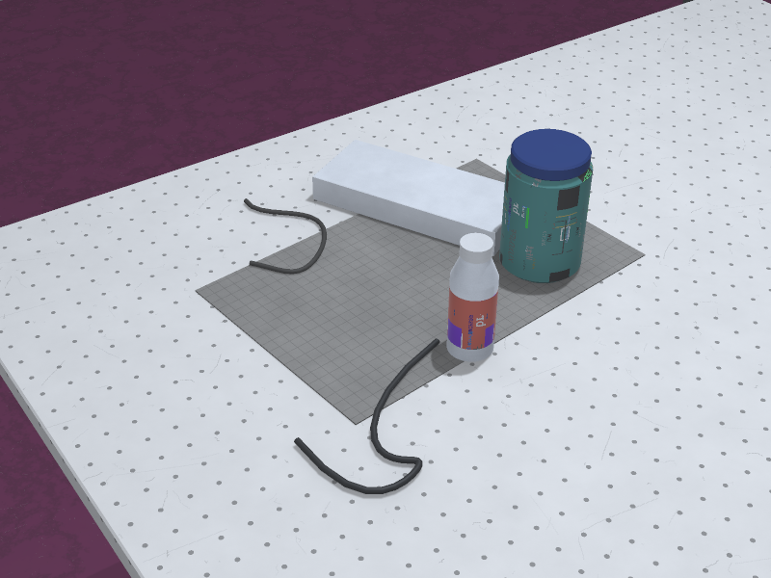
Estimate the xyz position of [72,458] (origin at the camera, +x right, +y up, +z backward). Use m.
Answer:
(-0.269, -0.146, -1.024)

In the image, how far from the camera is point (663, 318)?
1.18 metres

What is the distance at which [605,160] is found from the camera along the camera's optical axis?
141.9 centimetres

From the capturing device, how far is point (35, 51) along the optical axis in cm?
364.6

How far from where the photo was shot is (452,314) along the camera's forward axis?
1103mm

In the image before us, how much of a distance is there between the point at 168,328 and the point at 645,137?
2.135 ft

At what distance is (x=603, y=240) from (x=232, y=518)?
535 millimetres

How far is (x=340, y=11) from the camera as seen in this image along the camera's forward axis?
388.9 centimetres

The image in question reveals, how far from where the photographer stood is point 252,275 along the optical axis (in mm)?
1230

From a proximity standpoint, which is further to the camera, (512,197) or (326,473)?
(512,197)

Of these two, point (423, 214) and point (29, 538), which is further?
point (29, 538)

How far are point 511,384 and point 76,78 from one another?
2.71 metres

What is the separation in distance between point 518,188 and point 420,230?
0.530ft

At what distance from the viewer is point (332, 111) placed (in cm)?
335.6

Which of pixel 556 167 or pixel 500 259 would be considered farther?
pixel 500 259

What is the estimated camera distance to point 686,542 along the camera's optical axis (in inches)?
37.47

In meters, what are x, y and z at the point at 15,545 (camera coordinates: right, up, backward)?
(-0.653, -0.454, -2.102)

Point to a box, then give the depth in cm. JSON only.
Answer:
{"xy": [412, 193], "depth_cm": 130.0}
